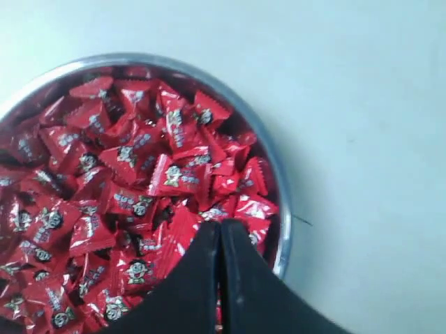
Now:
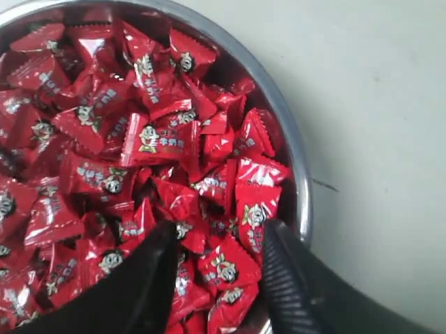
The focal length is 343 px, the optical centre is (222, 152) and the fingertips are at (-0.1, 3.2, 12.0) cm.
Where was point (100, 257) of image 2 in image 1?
[128, 265]
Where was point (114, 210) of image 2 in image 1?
[136, 229]
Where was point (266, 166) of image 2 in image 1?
[260, 203]
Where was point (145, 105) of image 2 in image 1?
[170, 148]
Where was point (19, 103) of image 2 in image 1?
[70, 138]
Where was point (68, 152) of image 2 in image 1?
[108, 181]
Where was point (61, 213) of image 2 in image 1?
[98, 228]
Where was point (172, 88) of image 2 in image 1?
[194, 137]
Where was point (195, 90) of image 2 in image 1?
[211, 140]
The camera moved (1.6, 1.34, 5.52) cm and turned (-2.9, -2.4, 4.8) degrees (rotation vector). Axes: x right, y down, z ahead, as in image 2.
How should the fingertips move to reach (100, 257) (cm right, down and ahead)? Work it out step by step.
In image 1: (128, 265)
Lens distortion: small
Corrected for the turn = (128, 265) rotated by (2.9, 2.4, -4.8) degrees = (153, 252)
Disparity in x = 153 − 100 = 53 px
Pixels from centre = 153 − 222 = -69 px
Depth = (focal length × move right − pixels from centre × move ahead) / disparity = (343 × 1.6 − (-69) × 5.52) / 53 = (548.8 − (-380.88)) / 53 = 929.68 / 53 = 17.5 cm
Right of the camera = (x − centre x) × depth / focal length = (100 − 222) × 17.5 / 343 = -6.2 cm
Down from the camera = (y − centre y) × depth / focal length = (257 − 152) × 17.5 / 343 = 5.4 cm
From the fingertips = (right, down, depth) − fingertips = (-6.2, 5.4, 17.5) − (-0.1, 3.2, 12.0) = (-6.1, 2.2, 5.5) cm
Would closing now pinch that exact spot? no
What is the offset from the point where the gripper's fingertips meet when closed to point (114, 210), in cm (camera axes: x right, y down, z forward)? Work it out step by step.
In image 1: (136, 229)
Lens distortion: small
Corrected for the turn = (136, 229) rotated by (2.9, 2.4, -4.8) degrees = (158, 217)
Disparity in x = 158 − 114 = 44 px
Pixels from centre = 158 − 222 = -64 px
Depth = (focal length × move right − pixels from centre × move ahead) / disparity = (343 × 1.6 − (-64) × 5.52) / 44 = (548.8 − (-353.28)) / 44 = 902.08 / 44 = 20.5 cm
Right of the camera = (x − centre x) × depth / focal length = (114 − 222) × 20.5 / 343 = -6.5 cm
Down from the camera = (y − centre y) × depth / focal length = (210 − 152) × 20.5 / 343 = 3.5 cm
From the fingertips = (right, down, depth) − fingertips = (-6.5, 3.5, 20.5) − (-0.1, 3.2, 12.0) = (-6.4, 0.3, 8.5) cm
Would closing now pinch that exact spot? no
